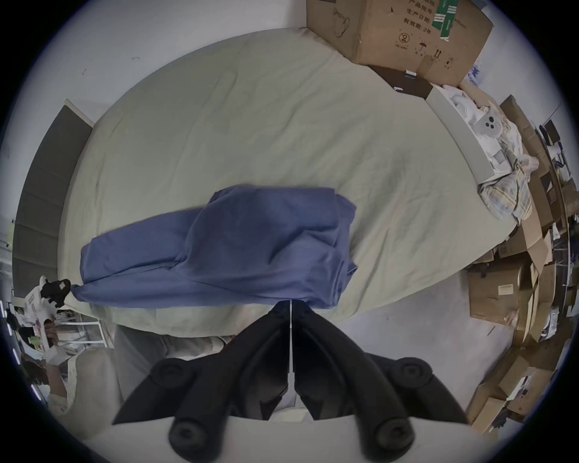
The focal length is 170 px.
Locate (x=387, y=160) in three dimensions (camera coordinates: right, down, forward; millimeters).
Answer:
(167, -120, 244)

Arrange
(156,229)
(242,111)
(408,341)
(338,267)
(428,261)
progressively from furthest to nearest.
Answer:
(408,341), (242,111), (156,229), (428,261), (338,267)

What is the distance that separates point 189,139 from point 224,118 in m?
0.082

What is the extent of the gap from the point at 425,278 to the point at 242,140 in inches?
14.79

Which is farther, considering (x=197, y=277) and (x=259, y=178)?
(x=259, y=178)

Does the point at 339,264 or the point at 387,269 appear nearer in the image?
the point at 339,264

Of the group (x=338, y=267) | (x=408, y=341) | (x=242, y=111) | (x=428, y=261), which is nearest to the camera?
(x=338, y=267)

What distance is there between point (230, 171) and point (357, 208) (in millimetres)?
201

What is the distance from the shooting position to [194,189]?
24.7 centimetres

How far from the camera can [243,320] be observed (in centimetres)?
20.4

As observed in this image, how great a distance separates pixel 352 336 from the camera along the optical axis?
591 mm

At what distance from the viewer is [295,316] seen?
8.3 centimetres

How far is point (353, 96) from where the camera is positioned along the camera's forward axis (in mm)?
280

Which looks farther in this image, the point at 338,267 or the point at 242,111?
the point at 242,111

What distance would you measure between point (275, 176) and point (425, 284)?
0.285 meters

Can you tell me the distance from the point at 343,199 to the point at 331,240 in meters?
0.068

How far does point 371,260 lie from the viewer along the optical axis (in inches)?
8.34

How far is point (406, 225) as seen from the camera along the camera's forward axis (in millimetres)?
219

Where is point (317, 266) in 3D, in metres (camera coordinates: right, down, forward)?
(0.029, 0.035, 0.170)

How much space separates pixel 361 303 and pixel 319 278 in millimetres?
88

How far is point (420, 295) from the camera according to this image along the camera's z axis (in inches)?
23.59

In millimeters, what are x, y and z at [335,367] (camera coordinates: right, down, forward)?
(16, 49, 48)

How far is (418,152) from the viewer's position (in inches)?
9.71
